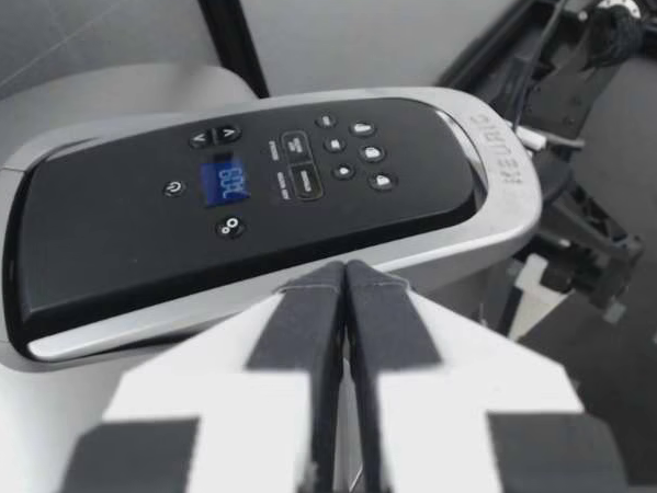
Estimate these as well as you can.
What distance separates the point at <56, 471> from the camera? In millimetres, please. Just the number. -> 211
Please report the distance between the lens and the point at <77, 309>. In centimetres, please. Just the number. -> 24.3
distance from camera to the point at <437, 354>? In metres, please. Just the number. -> 0.074
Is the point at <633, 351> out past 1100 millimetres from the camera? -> Nope
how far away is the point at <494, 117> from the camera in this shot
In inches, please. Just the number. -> 11.5
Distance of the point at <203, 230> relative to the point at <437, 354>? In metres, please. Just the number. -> 0.188
